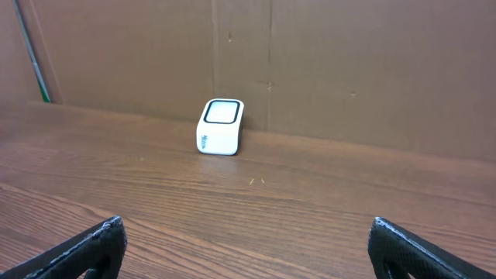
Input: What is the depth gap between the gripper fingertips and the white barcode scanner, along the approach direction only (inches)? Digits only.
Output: 16.3
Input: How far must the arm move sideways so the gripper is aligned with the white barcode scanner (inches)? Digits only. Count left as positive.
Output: 2.2
